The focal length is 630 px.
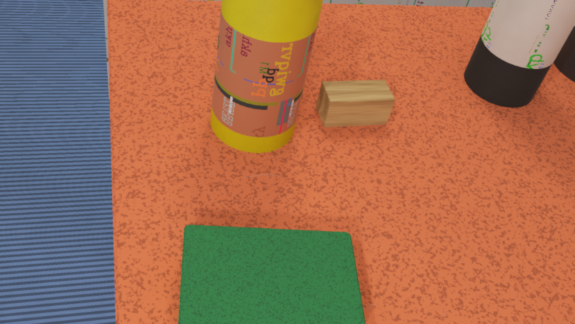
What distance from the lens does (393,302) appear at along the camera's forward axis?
36.4 cm

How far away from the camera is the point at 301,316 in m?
0.314

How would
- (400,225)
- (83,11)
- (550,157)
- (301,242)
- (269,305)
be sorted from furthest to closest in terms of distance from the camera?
(83,11)
(550,157)
(400,225)
(301,242)
(269,305)

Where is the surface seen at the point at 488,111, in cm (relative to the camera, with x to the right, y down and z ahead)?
(16.0, -4.0, 50.3)

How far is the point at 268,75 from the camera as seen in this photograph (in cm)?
38.2

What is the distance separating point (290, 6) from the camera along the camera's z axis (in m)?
0.354

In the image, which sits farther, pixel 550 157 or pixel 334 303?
pixel 550 157

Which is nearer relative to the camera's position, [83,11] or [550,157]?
[550,157]

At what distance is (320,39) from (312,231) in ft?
0.764

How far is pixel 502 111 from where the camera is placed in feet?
1.661

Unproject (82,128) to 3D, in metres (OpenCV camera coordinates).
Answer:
(-0.553, -0.091, 1.698)

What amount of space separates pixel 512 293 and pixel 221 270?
18.1 cm

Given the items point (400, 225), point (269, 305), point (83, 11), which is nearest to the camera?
point (269, 305)

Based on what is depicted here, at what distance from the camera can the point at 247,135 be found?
0.418 meters

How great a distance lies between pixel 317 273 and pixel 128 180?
0.140m

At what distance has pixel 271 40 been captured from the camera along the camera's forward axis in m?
0.364

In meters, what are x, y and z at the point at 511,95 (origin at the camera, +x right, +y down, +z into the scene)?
(0.179, -0.053, 0.502)

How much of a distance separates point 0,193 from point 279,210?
130.3 centimetres

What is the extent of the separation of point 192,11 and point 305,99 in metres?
0.137

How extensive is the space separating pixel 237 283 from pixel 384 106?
0.640ft

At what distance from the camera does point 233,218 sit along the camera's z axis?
0.388m

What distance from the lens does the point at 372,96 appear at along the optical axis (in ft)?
1.487

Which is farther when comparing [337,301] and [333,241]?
[333,241]
